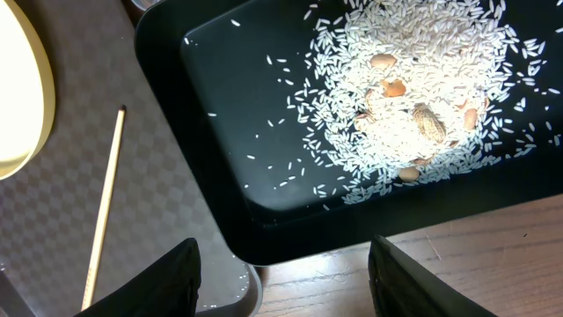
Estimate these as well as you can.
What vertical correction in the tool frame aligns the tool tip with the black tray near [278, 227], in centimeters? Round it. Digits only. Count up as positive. -8
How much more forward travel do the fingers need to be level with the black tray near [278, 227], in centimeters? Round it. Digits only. 12
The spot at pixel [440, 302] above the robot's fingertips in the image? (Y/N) N
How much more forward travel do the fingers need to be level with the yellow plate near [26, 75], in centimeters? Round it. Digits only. 17
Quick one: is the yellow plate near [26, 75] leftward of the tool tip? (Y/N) Y
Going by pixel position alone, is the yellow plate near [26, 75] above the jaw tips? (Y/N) Y
